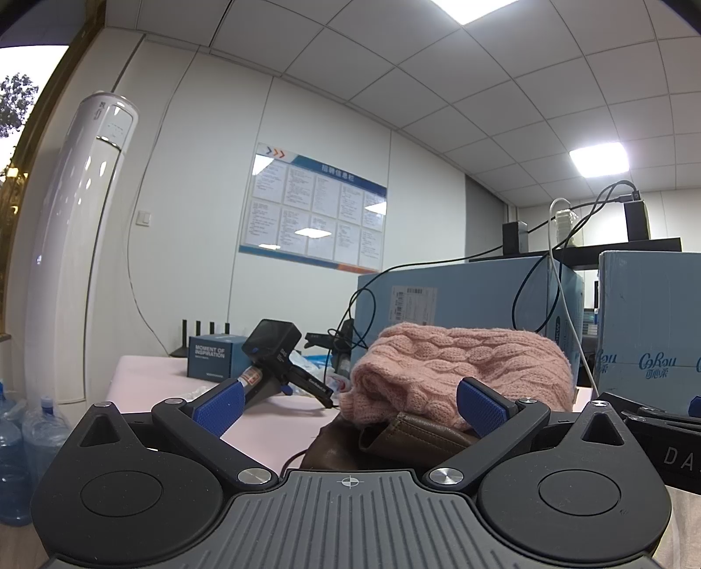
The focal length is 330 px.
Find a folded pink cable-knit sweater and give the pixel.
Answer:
(460, 367)

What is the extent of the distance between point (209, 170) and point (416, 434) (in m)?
2.095

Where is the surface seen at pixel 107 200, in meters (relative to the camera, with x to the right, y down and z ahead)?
(-1.117, -0.455, 1.123)

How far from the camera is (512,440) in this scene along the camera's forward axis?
0.245 ft

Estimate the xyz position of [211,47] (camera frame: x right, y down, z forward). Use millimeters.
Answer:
(-1014, -1824, 1653)

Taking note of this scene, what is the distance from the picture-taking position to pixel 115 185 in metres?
1.153

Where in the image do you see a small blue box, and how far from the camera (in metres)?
(215,357), 0.663 metres

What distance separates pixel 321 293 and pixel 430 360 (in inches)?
81.07

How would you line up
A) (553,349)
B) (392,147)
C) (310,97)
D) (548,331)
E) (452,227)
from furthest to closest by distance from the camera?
1. (452,227)
2. (392,147)
3. (310,97)
4. (548,331)
5. (553,349)

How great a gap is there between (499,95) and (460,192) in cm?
142.0

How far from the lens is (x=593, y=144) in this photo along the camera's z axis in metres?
2.195

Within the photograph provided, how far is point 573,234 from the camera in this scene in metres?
0.385

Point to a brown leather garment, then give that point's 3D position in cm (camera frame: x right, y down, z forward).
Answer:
(407, 442), at (4.0, 10.5, 22.4)

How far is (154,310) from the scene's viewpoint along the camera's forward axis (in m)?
1.653

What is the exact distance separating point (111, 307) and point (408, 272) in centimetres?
171.5

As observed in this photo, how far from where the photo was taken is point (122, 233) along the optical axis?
152.2cm

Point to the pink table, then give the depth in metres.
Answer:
(148, 381), 0.561 metres

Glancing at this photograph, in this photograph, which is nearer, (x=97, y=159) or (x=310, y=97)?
(x=97, y=159)

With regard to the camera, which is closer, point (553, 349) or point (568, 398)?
point (568, 398)

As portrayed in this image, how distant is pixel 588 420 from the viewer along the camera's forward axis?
0.074 m

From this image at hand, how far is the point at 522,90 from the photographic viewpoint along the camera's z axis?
1.840 metres
